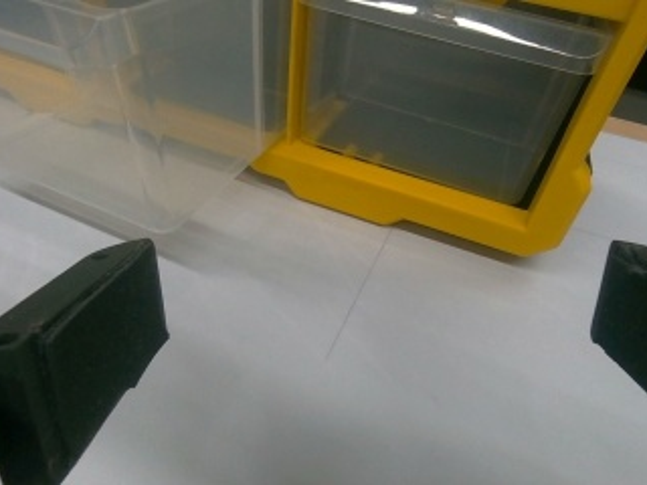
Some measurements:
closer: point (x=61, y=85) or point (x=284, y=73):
Point (x=61, y=85).
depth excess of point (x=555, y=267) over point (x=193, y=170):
3.6cm.
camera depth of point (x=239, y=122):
18.7cm.
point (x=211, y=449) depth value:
13.5cm.
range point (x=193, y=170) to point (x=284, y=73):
6.6cm.
